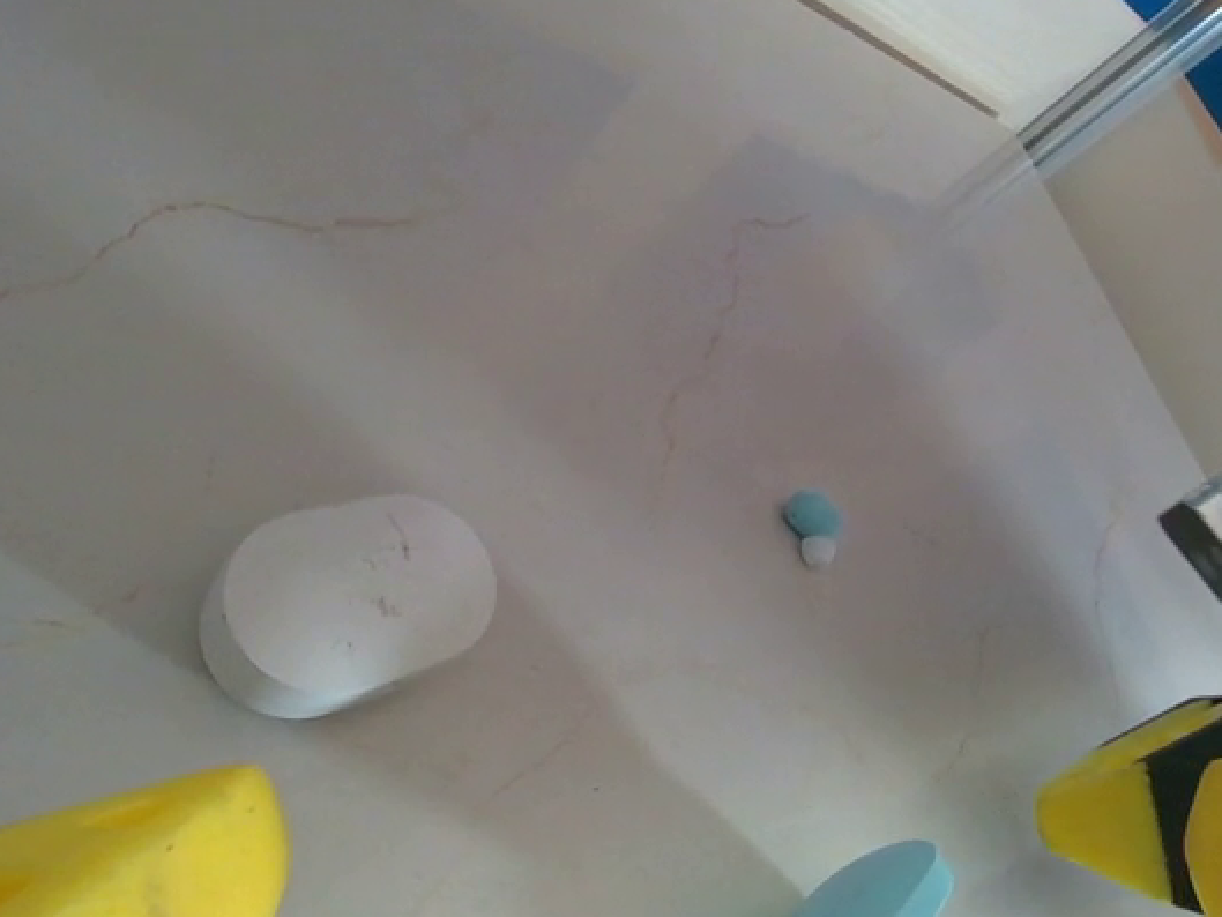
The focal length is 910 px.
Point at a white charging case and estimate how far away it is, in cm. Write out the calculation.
Pixel: (349, 606)
Edges: (203, 661), (479, 536)
Apparent size = sqrt((479 - 203)^2 + (661 - 536)^2) = 303 px
True size ≈ 6.0 cm
Distance = focal length * true size / apparent size = 910 * 6.0 / 303 = 18.0 cm
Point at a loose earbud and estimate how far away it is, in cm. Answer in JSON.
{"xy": [811, 525], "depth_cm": 32.4}
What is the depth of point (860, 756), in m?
0.30
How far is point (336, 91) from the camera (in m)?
0.28
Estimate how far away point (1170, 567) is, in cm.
55.9
